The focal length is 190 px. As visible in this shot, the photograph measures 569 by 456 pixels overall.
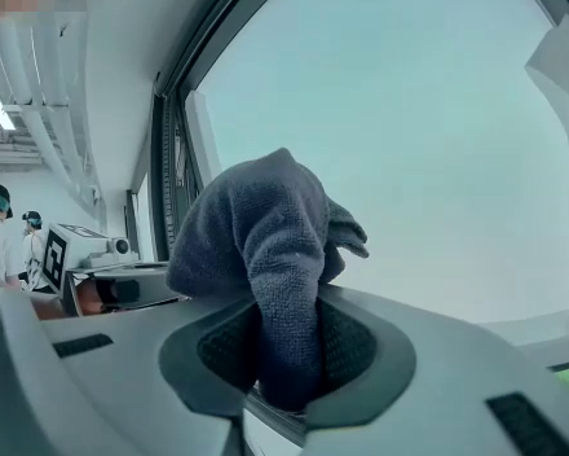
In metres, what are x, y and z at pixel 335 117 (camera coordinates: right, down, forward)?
(0.082, -0.178, 0.276)

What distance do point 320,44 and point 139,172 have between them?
1372 mm

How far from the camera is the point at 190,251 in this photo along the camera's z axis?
0.113 metres

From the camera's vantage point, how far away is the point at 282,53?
298mm

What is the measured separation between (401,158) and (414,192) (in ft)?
0.167

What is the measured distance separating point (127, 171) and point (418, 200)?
1.562 meters

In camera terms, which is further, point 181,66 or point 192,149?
point 192,149

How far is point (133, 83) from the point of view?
43.9 cm

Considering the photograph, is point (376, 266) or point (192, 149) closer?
point (376, 266)

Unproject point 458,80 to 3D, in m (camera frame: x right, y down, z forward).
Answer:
(0.223, -0.177, 0.148)

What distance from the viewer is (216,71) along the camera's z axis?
1.395 ft

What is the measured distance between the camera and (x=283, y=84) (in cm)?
32.1

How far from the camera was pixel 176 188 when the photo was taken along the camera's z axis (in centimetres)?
48.4

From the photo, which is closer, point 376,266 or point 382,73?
point 382,73

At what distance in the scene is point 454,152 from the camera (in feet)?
0.606

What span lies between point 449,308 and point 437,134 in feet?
0.837

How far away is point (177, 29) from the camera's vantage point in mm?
292

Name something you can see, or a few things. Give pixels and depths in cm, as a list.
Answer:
- cloth (264, 232): 9.1 cm
